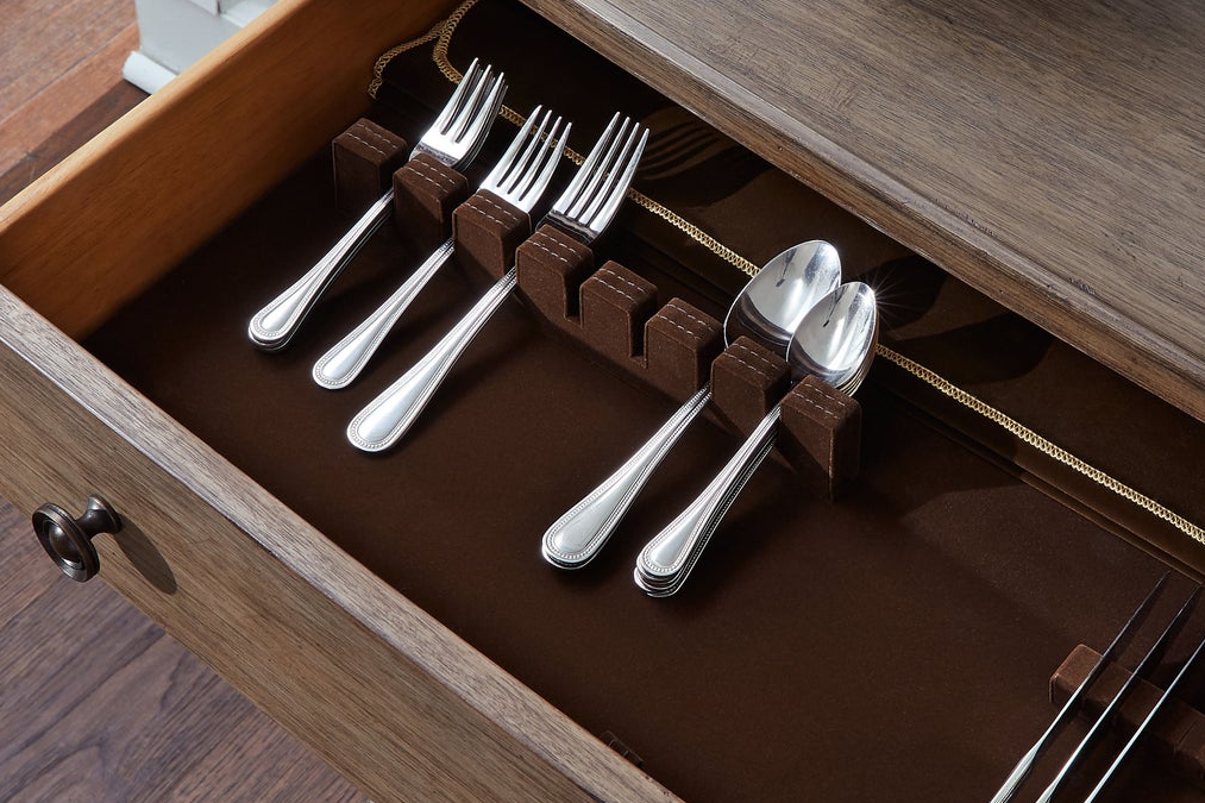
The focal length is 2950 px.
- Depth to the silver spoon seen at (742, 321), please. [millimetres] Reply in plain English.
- The silver spoon seen at (742, 321) has a depth from the camera of 1260 millimetres.
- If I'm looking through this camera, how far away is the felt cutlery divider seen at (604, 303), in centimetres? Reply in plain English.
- The felt cutlery divider seen at (604, 303) lies at roughly 124.9 centimetres from the camera.
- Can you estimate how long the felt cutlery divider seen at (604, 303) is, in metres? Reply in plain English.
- The physical length of the felt cutlery divider seen at (604, 303) comes to roughly 0.259 metres.
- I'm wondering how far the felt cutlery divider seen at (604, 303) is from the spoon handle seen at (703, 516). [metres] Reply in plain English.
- Going straight from the spoon handle seen at (703, 516) to the felt cutlery divider seen at (604, 303) covers 0.106 metres.
